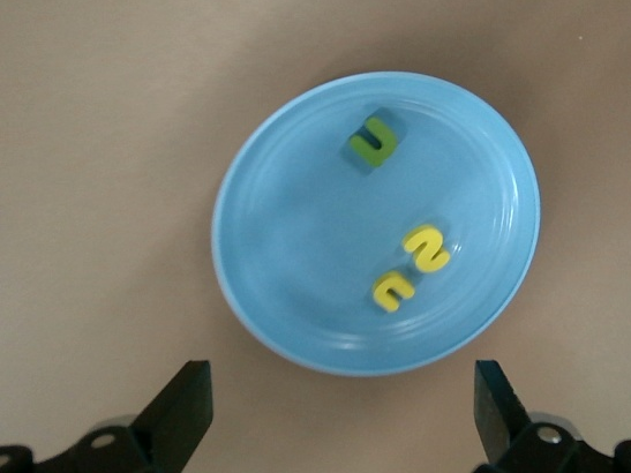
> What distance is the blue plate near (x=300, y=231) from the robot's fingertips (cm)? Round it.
13 centimeters
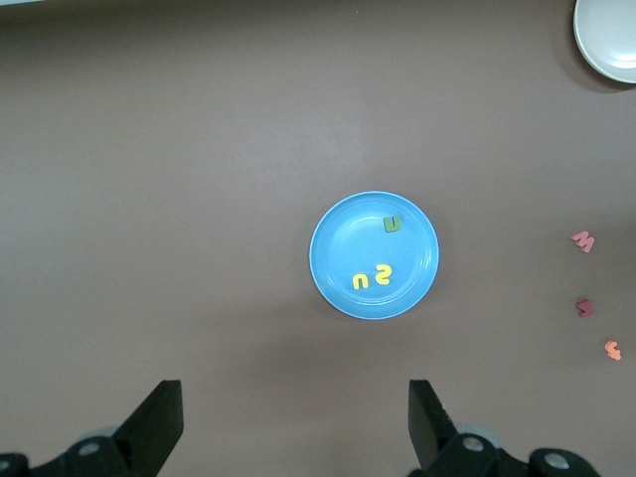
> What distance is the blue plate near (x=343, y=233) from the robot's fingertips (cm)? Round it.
45 centimeters
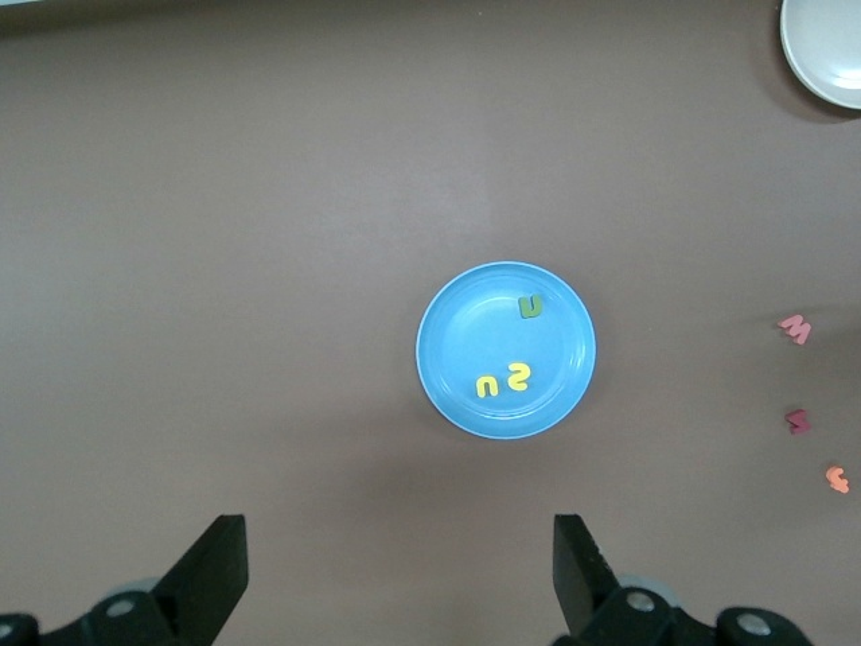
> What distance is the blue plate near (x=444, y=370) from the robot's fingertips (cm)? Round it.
43 centimeters
